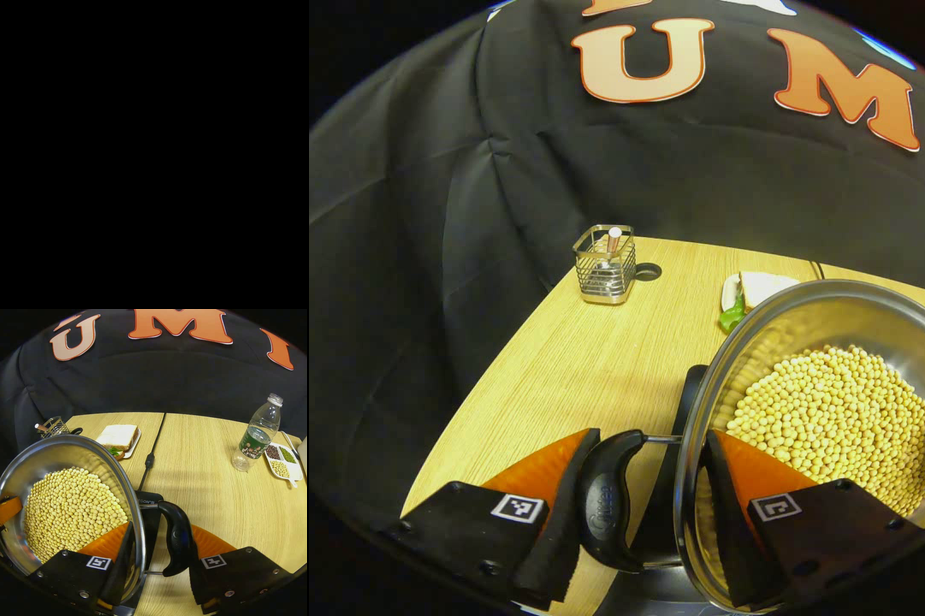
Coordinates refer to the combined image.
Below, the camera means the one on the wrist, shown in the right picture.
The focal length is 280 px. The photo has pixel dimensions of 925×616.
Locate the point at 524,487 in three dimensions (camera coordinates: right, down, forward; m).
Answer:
(-0.037, 0.076, 0.078)

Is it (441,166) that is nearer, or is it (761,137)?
(761,137)

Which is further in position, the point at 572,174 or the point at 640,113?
the point at 572,174

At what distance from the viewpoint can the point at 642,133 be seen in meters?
0.46

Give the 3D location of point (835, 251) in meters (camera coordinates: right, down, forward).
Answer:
(0.507, -0.151, 0.477)

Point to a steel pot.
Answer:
(866,315)

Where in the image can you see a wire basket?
(605, 265)

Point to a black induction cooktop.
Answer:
[692, 387]

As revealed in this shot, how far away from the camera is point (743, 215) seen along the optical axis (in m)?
0.52

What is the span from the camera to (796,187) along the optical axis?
417mm

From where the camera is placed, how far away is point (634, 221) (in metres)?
0.63

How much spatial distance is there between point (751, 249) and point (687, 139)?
0.32 m

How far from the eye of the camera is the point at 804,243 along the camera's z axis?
0.50 meters

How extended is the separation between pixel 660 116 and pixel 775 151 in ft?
0.79

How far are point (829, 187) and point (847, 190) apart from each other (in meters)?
0.05

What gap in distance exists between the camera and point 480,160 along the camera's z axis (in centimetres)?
61.2

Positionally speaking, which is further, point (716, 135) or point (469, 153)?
point (469, 153)

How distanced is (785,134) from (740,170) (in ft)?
0.45

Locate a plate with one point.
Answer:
(729, 293)

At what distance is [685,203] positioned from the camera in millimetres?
549

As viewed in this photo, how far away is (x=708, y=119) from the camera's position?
383 millimetres
